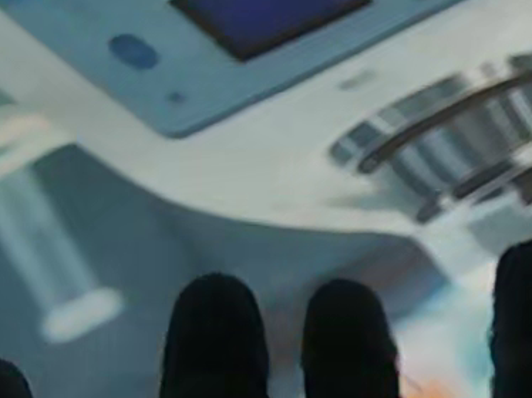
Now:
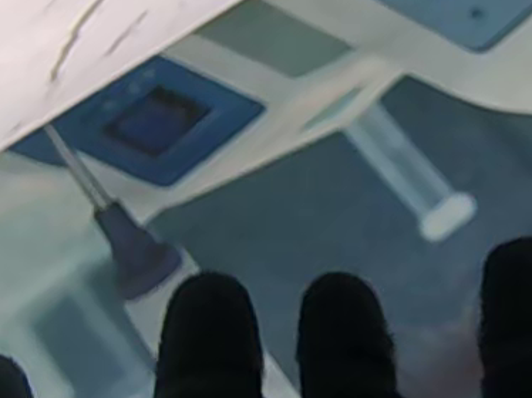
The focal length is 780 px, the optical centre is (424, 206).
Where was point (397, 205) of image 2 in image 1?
[21, 293]
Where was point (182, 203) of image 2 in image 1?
out of view
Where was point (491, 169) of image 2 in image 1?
[150, 269]
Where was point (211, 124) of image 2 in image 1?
out of view
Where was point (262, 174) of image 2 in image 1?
out of view
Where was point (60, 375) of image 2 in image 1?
out of view
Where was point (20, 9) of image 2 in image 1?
out of view
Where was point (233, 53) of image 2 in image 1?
out of view
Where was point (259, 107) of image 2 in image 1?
out of view
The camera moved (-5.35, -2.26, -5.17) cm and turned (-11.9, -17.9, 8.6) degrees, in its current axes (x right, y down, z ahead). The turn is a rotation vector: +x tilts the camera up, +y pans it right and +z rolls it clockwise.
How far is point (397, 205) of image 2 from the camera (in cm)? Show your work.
Match in image 1: (21, 293)
Lens distortion: small
Without the rotation = (21, 293) rotated by (11.9, 17.9, -8.6) degrees = (300, 165)
Parallax in x = 300 - 397 = -97 px
Pixels from centre = 300 - 424 = -124 px
Depth = (focal length * move right - pixels from centre * move ahead) / parallax = (780 * (-5.35) - (-124) * (-5.17)) / (-97) = (-4173 - 641.08) / (-97) = -4814.08 / (-97) = 49.6 cm
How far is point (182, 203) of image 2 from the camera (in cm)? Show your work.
Match in image 1: out of view, so can't triangulate
Depth ~ 48.5 cm
